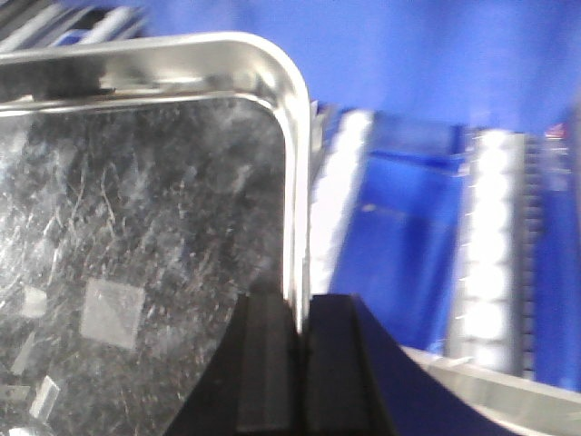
[INFO] camera range to pixel (460, 406): 6.8 centimetres.
[INFO] more remote of pixel (155, 373) and pixel (297, 56): Pixel (297, 56).
[INFO] pixel (304, 64) vs pixel (149, 62) depth delta: 30.9 centimetres.
[INFO] 3D distance between pixel (95, 197) and pixel (304, 64): 35.0 centimetres.
